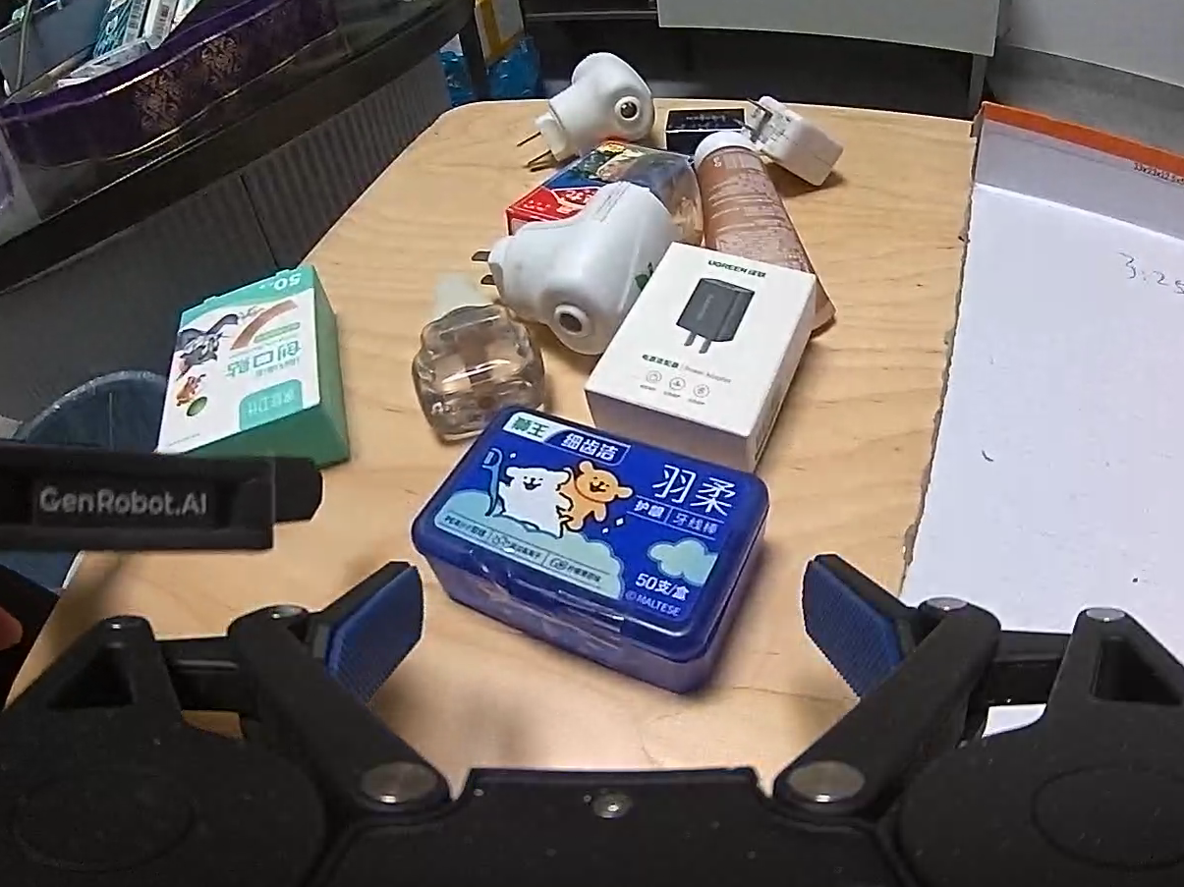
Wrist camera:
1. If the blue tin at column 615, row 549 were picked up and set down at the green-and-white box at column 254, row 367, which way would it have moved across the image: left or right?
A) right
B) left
B
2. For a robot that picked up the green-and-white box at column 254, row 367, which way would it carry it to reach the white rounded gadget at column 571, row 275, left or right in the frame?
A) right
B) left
A
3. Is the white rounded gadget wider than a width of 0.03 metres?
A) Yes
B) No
A
